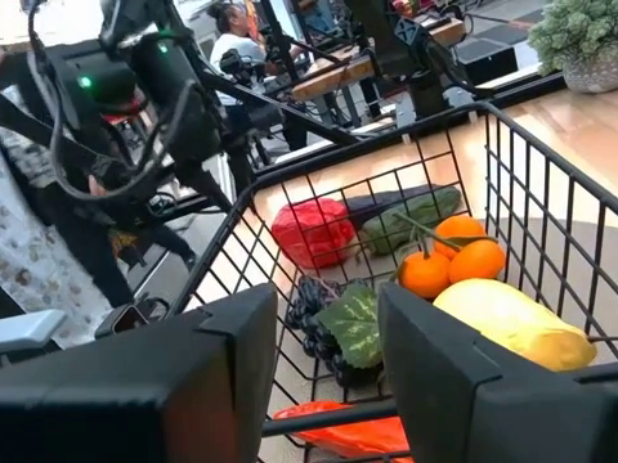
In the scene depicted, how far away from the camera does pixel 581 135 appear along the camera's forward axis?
491 millimetres

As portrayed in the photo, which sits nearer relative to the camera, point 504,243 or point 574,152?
point 504,243

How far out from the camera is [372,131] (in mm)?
826

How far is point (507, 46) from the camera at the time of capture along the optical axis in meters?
2.642

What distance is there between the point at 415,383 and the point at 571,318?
0.243 meters

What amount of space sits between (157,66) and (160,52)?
1.6cm

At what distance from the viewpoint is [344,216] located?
0.410 meters

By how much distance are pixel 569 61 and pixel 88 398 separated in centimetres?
68.9

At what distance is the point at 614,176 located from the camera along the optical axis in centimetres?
39.4

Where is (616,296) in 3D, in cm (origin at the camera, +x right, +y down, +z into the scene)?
(19.7, 4.2, 26.8)

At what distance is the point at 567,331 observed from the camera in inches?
6.50

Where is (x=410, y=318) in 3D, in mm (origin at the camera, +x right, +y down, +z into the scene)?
(20, 17, 81)

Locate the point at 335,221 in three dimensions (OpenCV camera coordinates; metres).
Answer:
(0.026, -0.010, 0.420)

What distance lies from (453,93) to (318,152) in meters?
0.273

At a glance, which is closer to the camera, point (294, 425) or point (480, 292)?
point (294, 425)

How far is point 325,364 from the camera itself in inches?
11.71

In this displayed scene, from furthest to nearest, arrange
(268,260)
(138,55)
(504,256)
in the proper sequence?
(268,260)
(138,55)
(504,256)

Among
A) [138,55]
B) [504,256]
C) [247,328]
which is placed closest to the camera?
[247,328]

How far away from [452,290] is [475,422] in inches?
7.16

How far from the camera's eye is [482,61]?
259.3 centimetres

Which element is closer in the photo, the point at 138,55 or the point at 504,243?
the point at 504,243

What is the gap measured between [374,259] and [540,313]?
0.816 ft

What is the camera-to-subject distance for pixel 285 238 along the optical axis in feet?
1.453
